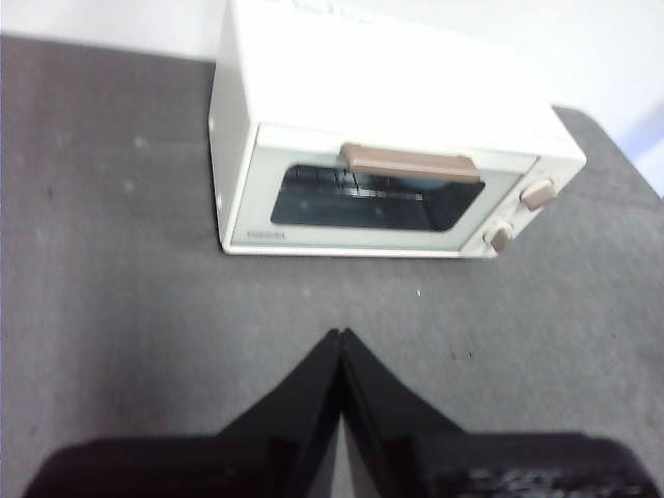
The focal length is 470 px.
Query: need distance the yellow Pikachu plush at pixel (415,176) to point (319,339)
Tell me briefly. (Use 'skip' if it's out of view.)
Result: skip
Query: What distance separates point (9,34) from the camera? Tell me briefly.
Result: Maybe 61.9 centimeters.
